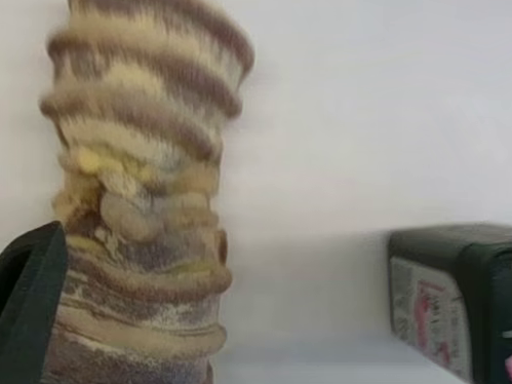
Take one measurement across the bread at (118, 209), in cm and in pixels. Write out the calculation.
Real size ≈ 5.7 cm
Edge pixels: (53, 203), (217, 219)
Size in the image = √((217 − 53)² + (219 − 203)²) = 165 px
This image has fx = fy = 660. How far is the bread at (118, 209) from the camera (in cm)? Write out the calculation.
Distance = focal length × real size / size in the image = 660 × 5.7 / 165 = 22.8 cm
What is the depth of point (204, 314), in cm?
23.1
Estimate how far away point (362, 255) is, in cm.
28.2
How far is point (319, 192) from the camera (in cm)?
27.7
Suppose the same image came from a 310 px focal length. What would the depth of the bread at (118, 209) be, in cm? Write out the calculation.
Distance = focal length × real size / size in the image = 310 × 5.7 / 165 = 10.7 cm
